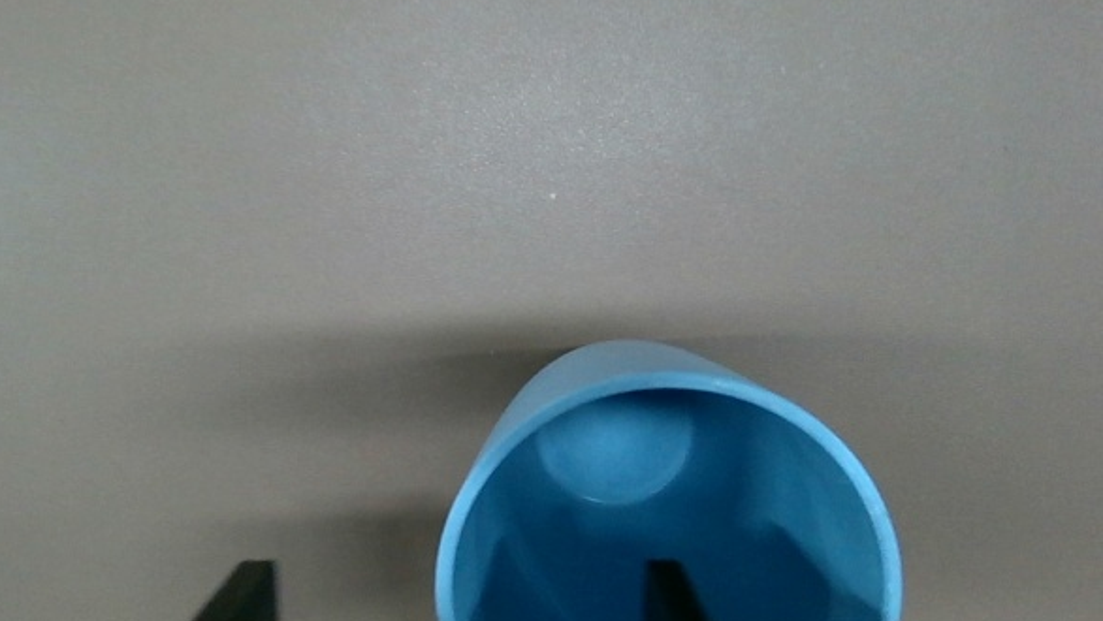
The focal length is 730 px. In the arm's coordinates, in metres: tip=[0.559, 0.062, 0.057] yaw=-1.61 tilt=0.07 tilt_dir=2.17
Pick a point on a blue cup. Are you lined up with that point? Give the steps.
Blue cup: at (637, 452)
Spot straight below the gripper: (460, 584)
Gap right in the image ~ 0.047 m
Gap up in the image ~ 0.008 m
Image right, in the arm's axes = (cos(yaw), sin(yaw)) = (cos(-1.61), sin(-1.61)) = (-0.039, -0.999)
Image up, in the arm's axes = (-sin(yaw), cos(yaw)) = (0.999, -0.039)
Move = gap right * image right + gap up * image up = 0.047 * (-0.039, -0.999) + 0.008 * (0.999, -0.039) = (0.006, -0.047) m
Target = tip + move = (0.559, 0.062) + (0.006, -0.047) = (0.565, 0.015) m
Length of the move = sqrt(0.006**2 + (-0.047)**2) = 0.047 m
Lined up (within 0.02 m)? 0.047 >= 0.02, so no
